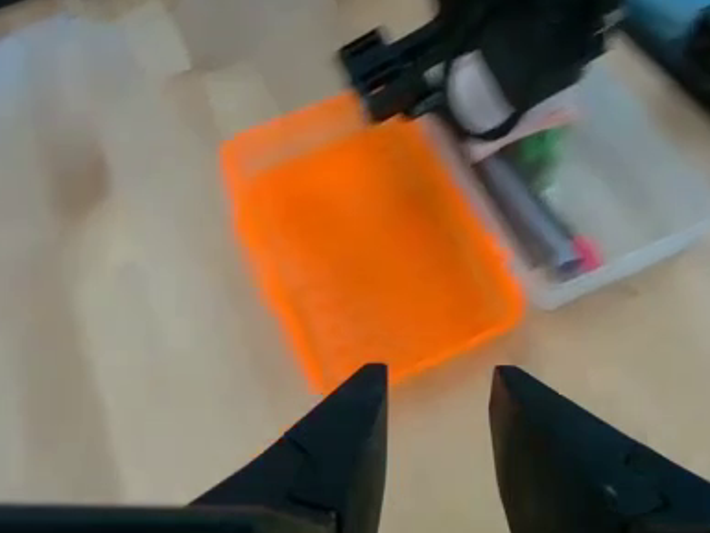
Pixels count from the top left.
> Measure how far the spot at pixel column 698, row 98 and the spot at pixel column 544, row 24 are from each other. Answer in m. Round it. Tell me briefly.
Around 0.24 m, point to point.
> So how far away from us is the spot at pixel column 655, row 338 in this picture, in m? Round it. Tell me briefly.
Around 0.35 m.
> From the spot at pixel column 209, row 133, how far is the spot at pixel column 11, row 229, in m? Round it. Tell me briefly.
It's about 0.16 m.
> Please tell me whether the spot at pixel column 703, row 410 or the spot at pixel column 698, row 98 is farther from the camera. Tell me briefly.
The spot at pixel column 698, row 98, I'd say.
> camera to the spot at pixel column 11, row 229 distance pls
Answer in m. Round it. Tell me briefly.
Maybe 0.46 m.
